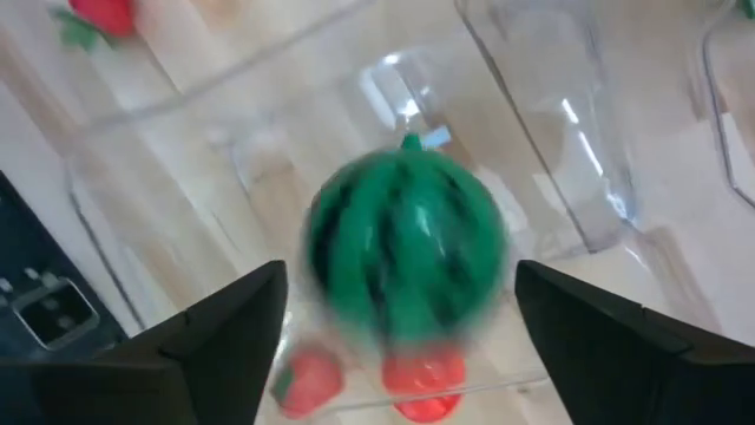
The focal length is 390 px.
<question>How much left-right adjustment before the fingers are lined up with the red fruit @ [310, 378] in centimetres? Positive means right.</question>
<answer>-5.6</answer>
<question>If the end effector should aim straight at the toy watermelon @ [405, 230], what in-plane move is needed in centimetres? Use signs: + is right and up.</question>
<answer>(-0.1, +0.4)</answer>
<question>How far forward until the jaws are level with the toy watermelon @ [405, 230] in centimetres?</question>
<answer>2.2</answer>
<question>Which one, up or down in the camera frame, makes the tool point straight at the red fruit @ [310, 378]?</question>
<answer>down</answer>
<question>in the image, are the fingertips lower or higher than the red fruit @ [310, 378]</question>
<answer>higher</answer>
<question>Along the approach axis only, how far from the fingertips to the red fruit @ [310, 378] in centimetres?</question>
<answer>11.4</answer>
